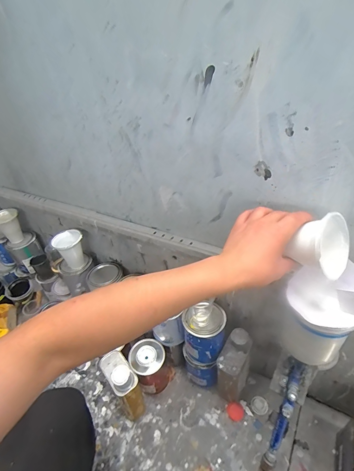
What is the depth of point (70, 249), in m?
0.795
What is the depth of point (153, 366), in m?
0.744
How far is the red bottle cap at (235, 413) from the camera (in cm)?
73.0
